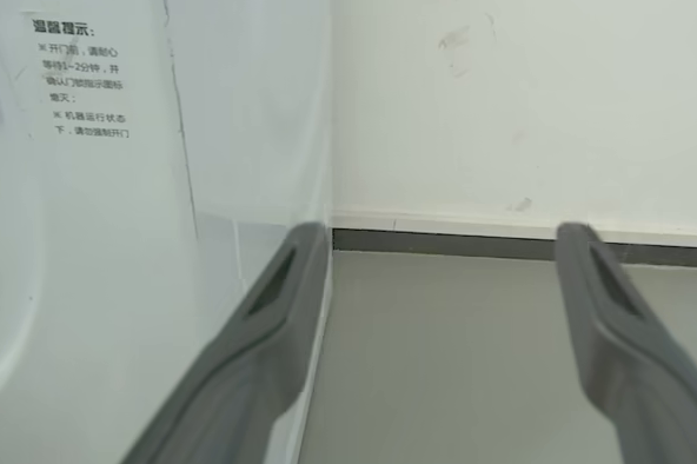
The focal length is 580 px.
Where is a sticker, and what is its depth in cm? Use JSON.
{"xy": [84, 64], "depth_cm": 22.5}
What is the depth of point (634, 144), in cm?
93.4
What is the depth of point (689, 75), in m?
0.88
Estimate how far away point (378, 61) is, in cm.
86.6
